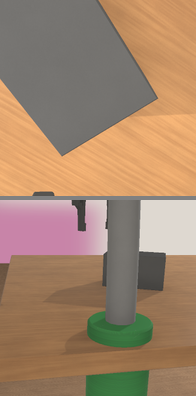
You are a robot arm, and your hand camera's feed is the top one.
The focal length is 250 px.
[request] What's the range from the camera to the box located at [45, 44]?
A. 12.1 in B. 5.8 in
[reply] B
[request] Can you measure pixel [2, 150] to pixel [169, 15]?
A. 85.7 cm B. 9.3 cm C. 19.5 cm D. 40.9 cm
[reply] C
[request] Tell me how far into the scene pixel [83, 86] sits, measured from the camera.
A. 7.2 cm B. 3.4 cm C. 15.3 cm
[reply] C
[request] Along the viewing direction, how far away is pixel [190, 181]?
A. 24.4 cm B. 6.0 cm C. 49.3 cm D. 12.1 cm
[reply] A
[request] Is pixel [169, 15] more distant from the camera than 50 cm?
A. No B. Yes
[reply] A
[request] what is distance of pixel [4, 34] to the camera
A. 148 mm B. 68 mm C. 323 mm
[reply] A
